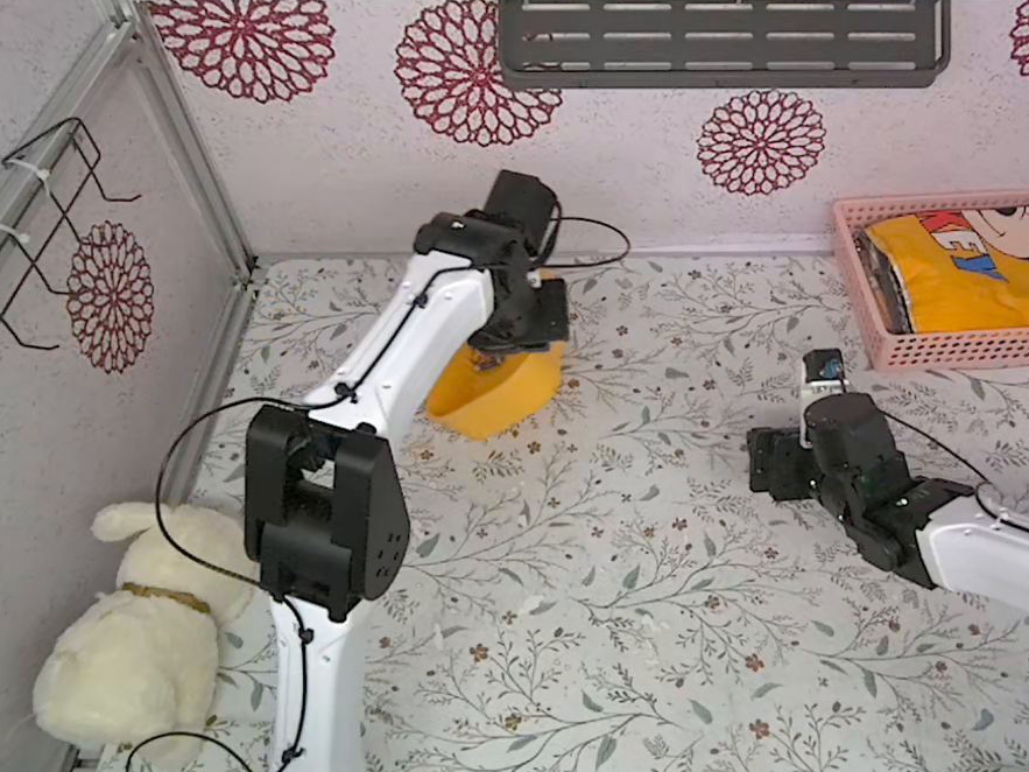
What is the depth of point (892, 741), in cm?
83.0
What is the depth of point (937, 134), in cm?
114.6
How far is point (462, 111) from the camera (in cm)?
110.6
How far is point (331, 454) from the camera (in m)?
0.579
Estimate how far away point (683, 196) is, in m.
1.220
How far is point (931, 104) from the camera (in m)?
1.114
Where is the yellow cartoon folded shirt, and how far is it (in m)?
(989, 268), 1.120 m
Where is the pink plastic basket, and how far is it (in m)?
(888, 349), 1.070 m
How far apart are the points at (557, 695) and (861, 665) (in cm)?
30.7
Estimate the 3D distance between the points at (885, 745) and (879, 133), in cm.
73.7
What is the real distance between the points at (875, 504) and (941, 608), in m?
0.279
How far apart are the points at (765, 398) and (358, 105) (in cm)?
63.2
